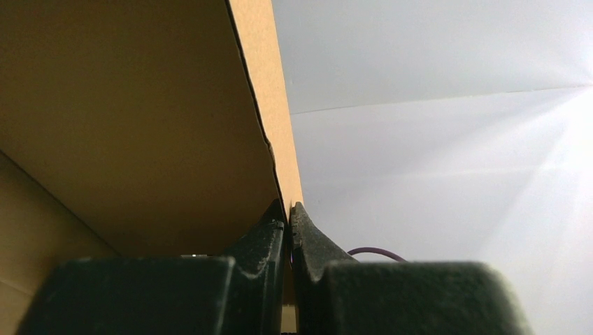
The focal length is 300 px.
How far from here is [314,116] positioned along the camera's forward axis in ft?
3.159

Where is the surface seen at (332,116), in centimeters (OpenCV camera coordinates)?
(13.1, -17.1, 95.4)

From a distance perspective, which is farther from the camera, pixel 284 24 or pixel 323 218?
pixel 323 218

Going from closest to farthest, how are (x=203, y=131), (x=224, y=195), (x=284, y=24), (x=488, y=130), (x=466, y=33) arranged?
(x=203, y=131) → (x=224, y=195) → (x=284, y=24) → (x=466, y=33) → (x=488, y=130)

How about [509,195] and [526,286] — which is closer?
[526,286]

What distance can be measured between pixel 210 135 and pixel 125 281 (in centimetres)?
9.3

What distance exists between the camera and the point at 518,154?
0.839 meters

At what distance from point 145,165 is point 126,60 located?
0.049 m

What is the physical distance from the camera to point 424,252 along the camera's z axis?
786 millimetres

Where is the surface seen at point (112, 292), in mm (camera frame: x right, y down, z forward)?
(-19, 13, 31)

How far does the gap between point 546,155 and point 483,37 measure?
1.298 ft

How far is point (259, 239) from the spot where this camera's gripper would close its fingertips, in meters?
0.056

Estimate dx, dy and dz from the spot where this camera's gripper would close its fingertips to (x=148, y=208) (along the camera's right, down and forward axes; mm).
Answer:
(-71, 2, 6)

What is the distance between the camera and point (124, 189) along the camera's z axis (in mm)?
148

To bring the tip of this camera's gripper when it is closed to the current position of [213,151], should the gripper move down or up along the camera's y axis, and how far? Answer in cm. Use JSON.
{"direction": "up", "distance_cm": 2.6}

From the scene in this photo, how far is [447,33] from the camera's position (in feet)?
2.230

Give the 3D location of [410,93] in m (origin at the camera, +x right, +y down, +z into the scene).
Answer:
(0.356, -0.230, 0.896)

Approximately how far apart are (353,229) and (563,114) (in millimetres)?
700

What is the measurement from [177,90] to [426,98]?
0.961m

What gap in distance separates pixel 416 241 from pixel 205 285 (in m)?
0.856

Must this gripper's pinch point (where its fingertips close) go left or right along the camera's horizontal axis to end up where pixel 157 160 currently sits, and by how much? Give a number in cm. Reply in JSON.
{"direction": "left", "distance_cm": 5.6}

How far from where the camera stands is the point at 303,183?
89.2cm

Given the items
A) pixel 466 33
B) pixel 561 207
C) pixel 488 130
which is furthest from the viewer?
pixel 488 130

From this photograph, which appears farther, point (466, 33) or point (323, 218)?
point (323, 218)

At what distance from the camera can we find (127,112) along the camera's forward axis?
11.8cm

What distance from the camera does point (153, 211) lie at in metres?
0.157

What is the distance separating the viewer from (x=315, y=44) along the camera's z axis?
26.64 inches
